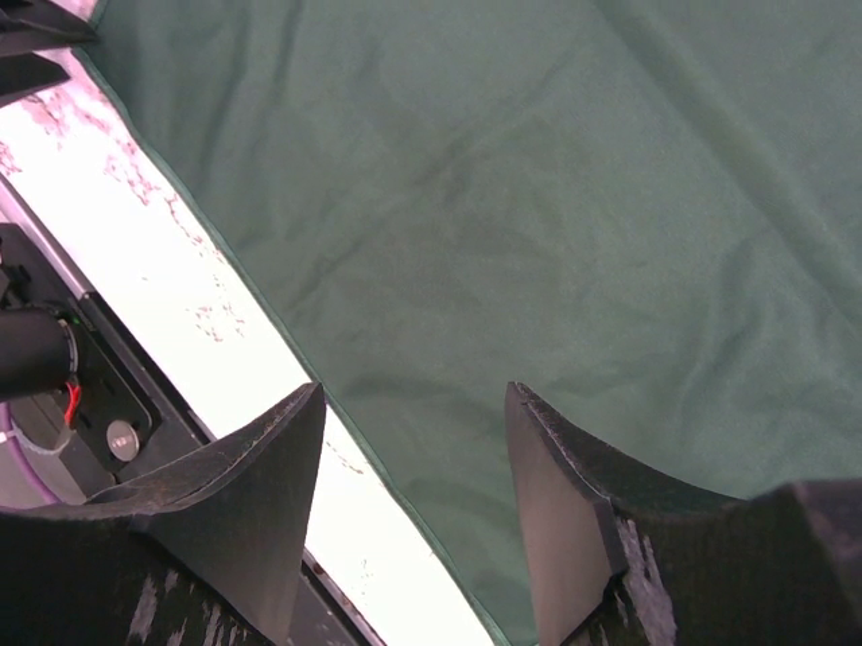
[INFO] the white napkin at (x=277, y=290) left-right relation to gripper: no white napkin in view
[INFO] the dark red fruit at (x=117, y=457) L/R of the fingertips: not in the image
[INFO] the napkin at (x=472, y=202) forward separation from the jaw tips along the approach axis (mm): 139
